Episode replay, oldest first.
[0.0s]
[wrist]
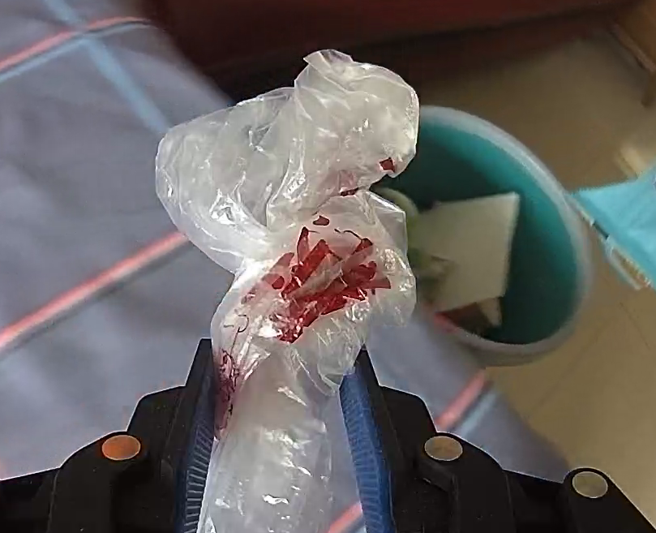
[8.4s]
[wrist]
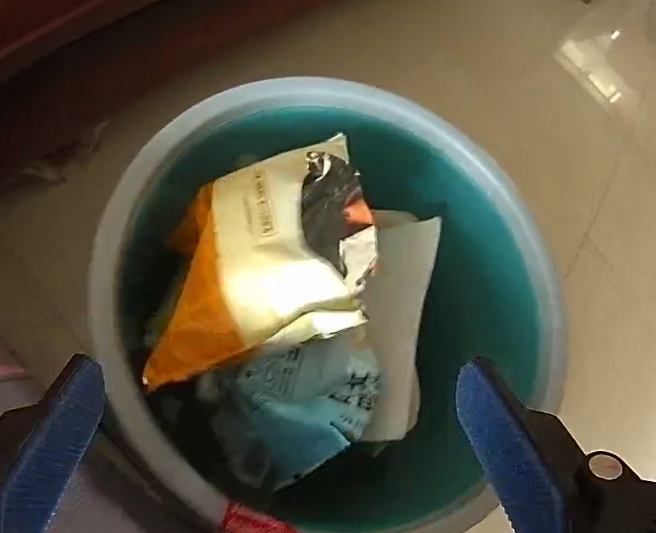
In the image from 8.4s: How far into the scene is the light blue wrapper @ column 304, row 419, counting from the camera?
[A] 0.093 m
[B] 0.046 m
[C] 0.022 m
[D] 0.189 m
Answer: D
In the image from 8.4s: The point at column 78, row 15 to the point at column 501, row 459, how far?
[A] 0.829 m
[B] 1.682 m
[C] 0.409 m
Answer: C
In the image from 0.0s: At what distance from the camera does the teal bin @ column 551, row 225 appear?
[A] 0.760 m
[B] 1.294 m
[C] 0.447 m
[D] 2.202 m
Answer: C
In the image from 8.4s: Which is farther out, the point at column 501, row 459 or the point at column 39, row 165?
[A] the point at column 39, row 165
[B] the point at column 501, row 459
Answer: A
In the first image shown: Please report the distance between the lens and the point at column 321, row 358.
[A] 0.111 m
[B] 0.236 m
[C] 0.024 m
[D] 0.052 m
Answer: A
